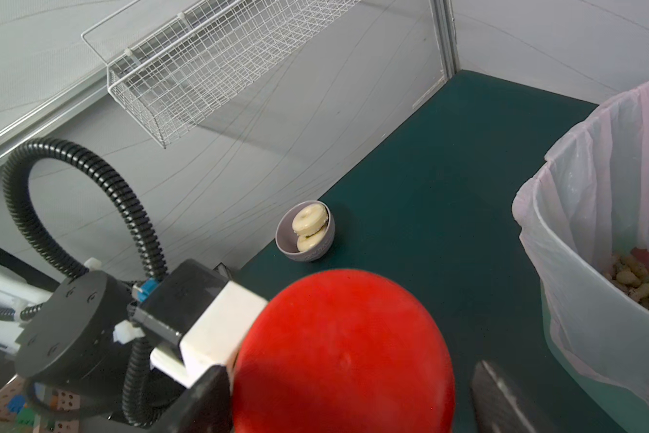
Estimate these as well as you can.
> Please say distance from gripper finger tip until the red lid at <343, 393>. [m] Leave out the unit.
0.009
